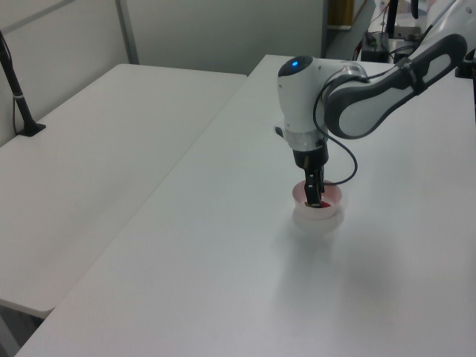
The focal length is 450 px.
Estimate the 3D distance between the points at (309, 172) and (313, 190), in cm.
4.0
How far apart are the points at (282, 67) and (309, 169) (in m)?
0.229
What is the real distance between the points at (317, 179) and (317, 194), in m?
0.040
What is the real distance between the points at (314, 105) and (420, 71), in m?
0.198
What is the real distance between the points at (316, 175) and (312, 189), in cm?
3.4
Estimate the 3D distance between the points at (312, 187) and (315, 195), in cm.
2.5
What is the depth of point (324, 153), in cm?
95.5
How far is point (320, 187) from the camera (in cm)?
99.9
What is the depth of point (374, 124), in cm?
79.7
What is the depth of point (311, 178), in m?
0.977
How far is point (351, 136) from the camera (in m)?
0.810
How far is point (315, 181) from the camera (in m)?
0.984
